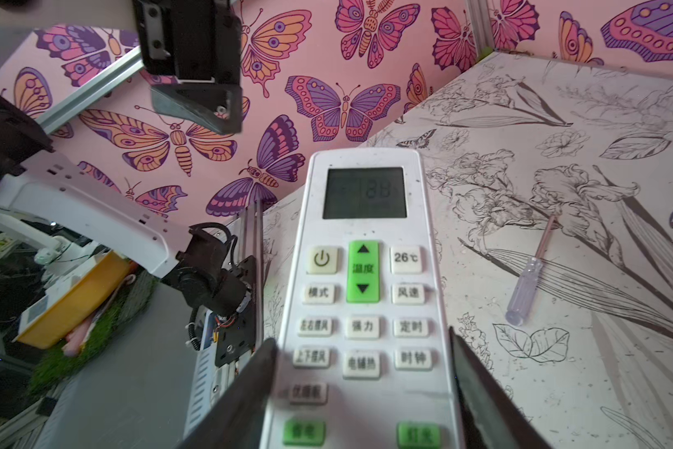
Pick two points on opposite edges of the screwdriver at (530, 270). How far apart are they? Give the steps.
Real size ≈ 11.0 cm
Edges: (513, 325), (543, 232)
Size in pixels = √((543 − 513)² + (325 − 232)²) = 98 px
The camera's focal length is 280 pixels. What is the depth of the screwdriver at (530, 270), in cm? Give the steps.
Depth = focal length × real size / size in pixels = 280 × 11.0 / 98 = 31.4 cm
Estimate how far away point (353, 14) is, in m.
0.636
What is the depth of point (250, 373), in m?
0.077
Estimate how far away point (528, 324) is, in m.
0.286
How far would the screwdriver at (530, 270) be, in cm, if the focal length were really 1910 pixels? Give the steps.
Depth = focal length × real size / size in pixels = 1910 × 11.0 / 98 = 214.4 cm
